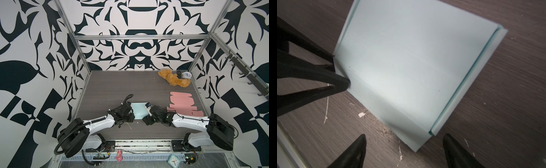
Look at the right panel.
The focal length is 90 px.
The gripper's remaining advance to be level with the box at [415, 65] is 1.3 inches.
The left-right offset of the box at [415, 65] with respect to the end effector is 0.5 inches to the right.
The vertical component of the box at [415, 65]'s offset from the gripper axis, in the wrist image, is 2.4 inches up.
